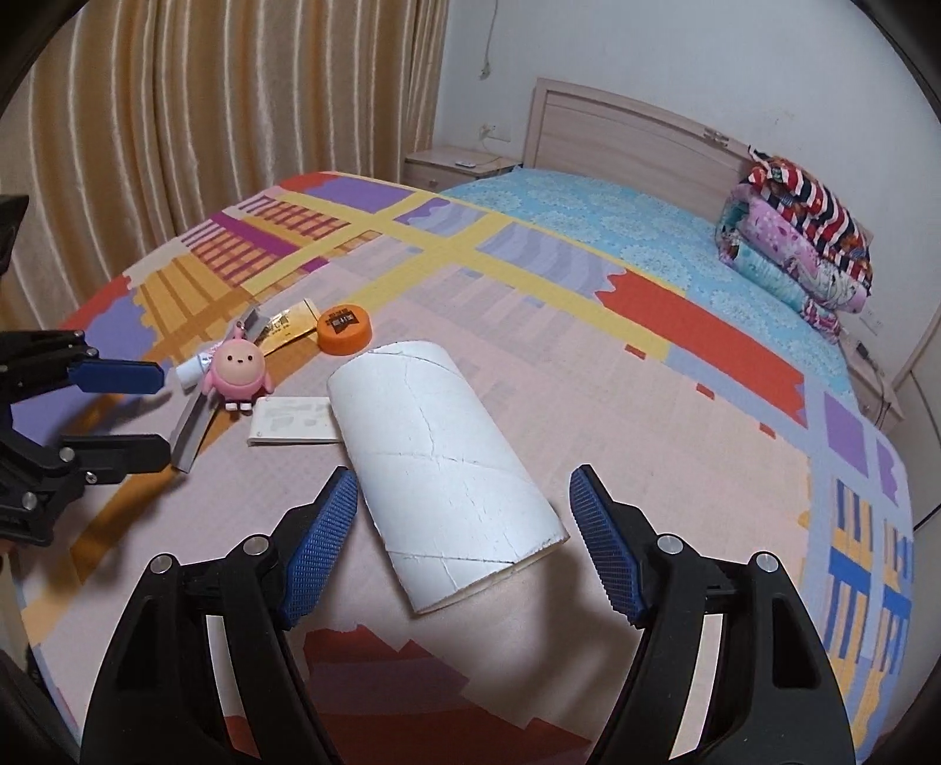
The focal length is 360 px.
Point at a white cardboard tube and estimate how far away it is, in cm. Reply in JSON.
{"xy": [459, 514], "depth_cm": 10.2}
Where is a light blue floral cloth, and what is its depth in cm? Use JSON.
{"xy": [651, 235], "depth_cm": 104.7}
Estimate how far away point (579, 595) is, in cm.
11.1
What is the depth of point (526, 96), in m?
1.409
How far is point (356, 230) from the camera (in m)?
0.275
